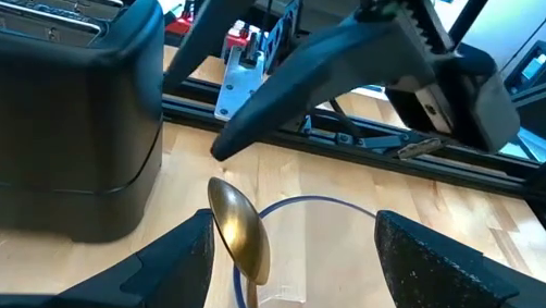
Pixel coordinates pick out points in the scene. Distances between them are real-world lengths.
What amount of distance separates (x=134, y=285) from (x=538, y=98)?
1.512ft

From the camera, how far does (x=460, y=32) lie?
2256 mm

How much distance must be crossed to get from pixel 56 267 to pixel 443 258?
0.875 feet

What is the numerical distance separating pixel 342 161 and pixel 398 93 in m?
0.28

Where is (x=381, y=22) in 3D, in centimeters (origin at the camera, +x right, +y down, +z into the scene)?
(3.9, -4.7, 12.8)

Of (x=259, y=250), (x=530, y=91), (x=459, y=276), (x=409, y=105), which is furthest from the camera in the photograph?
(x=530, y=91)

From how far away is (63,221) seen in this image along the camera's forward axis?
0.808 ft

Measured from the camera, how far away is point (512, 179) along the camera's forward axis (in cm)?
48.9

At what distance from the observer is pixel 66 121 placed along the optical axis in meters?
0.20

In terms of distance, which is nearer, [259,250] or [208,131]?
[259,250]

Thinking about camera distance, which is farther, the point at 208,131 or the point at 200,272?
the point at 208,131

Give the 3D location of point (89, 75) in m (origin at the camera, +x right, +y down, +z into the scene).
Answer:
(-0.097, -0.042, 0.184)

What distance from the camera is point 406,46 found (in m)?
0.12

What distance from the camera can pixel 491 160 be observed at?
19.51 inches

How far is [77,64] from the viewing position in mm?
180

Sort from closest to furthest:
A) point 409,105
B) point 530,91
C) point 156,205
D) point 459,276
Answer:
point 459,276
point 409,105
point 156,205
point 530,91

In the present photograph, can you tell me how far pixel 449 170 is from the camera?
46.2 cm

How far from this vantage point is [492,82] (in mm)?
132

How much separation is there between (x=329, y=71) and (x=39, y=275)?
0.25 m

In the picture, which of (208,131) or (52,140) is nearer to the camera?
(52,140)

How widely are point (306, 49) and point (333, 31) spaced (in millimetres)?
14

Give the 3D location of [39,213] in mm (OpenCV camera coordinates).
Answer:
(-165, 42, 240)

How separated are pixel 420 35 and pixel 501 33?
3590mm
